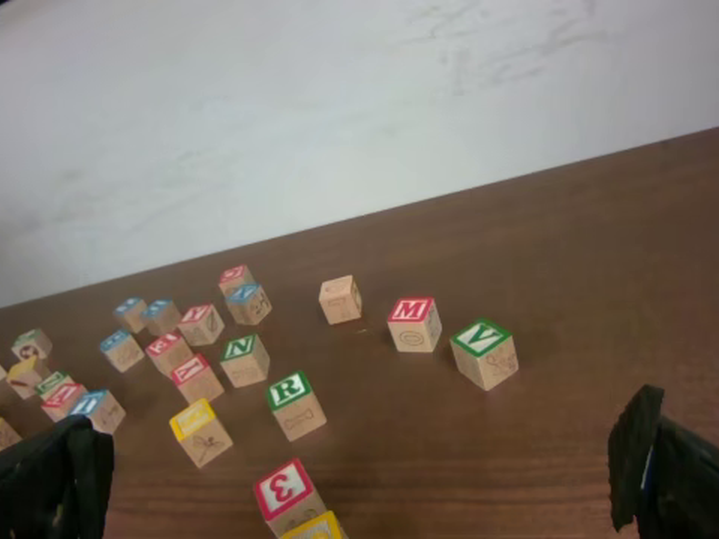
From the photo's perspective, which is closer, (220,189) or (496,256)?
(496,256)

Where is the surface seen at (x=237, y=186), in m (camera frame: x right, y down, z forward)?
(-0.165, -0.112, 0.647)

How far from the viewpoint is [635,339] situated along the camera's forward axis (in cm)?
32.3

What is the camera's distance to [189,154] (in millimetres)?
631

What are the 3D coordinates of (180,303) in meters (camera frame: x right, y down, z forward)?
(-0.224, 0.042, 0.598)

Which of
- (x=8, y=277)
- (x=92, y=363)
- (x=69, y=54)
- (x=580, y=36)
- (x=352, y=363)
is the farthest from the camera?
(x=8, y=277)

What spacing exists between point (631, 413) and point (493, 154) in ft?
1.737

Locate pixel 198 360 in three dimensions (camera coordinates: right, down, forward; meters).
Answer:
(-0.140, 0.079, 0.415)

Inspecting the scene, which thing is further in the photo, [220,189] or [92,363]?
[220,189]

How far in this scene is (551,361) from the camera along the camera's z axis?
0.330 m

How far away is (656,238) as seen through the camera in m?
0.407

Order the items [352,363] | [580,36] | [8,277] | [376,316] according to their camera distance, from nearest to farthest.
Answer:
[352,363] → [376,316] → [580,36] → [8,277]

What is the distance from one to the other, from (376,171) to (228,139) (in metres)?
0.194

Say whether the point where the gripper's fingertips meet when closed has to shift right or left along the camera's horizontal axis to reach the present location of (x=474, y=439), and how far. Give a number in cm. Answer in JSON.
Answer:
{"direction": "right", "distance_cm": 7.4}

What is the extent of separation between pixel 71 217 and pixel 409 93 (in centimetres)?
52.9

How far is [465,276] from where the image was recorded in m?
0.449

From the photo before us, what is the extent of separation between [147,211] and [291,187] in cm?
22.3

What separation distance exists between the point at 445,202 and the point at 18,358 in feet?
1.948

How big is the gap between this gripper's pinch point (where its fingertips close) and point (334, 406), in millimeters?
273

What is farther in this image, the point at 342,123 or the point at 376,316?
the point at 342,123

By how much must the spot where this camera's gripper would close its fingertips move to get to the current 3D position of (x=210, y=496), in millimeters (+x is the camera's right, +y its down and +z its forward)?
(-96, 119, 229)

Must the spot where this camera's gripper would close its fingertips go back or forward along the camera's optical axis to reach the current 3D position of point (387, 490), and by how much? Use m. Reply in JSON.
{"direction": "forward", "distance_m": 0.191}

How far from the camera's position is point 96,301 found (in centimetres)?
70.3

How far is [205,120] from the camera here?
0.604 metres

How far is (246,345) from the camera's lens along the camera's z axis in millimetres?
410

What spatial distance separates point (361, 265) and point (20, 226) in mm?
573

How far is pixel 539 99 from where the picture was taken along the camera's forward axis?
54.5 centimetres
